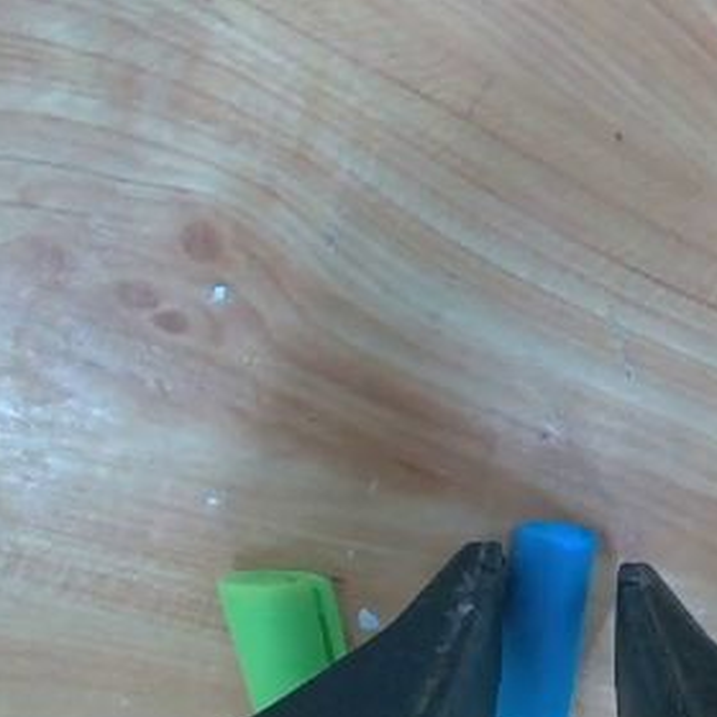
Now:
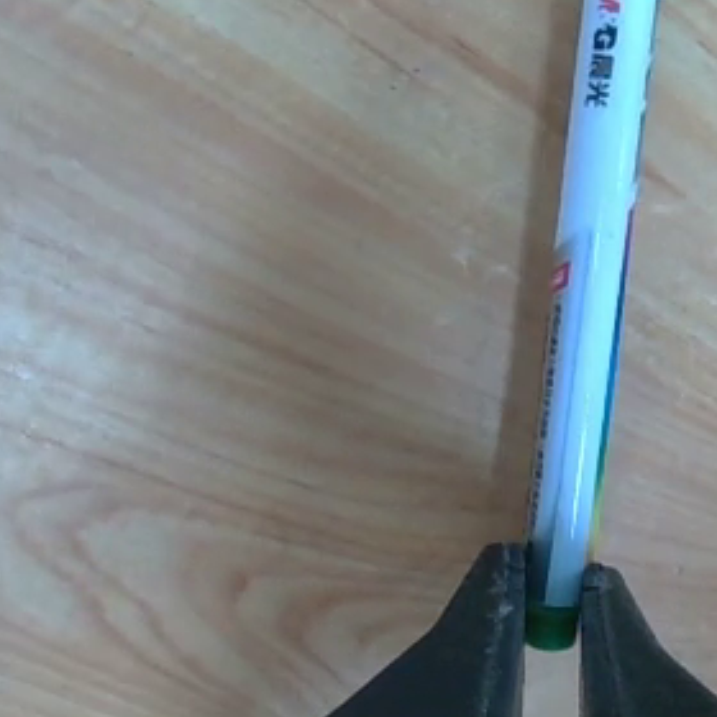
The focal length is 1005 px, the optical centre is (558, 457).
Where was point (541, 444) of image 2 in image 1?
out of view
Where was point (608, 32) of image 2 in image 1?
out of view
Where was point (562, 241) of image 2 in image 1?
out of view
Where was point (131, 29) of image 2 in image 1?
out of view
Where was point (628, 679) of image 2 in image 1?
on the gripper
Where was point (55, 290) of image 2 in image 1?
out of view
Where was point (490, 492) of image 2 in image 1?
out of view
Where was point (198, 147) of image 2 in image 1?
out of view
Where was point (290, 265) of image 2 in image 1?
out of view
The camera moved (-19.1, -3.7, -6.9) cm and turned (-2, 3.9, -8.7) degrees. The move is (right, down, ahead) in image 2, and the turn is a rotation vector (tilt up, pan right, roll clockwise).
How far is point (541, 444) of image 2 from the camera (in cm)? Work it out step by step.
In image 1: out of view, so can't triangulate
Depth by eye ≈ 14.1 cm
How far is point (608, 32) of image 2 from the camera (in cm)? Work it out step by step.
In image 1: out of view, so can't triangulate
Depth by eye ≈ 12.9 cm
